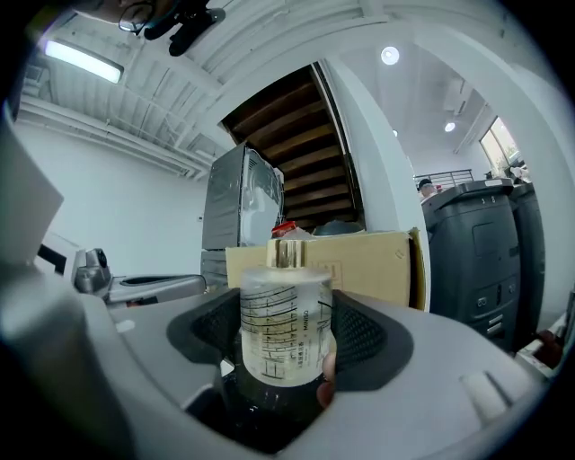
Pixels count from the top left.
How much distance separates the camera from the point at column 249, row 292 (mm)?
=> 73 millimeters
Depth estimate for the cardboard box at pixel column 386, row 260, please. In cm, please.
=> 21.8 centimeters
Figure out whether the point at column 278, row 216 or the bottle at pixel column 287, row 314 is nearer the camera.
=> The bottle at pixel column 287, row 314
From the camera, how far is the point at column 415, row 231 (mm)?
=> 199 millimeters
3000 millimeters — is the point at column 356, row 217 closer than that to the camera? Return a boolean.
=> True
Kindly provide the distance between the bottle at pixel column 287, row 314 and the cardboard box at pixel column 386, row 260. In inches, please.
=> 9.4 inches
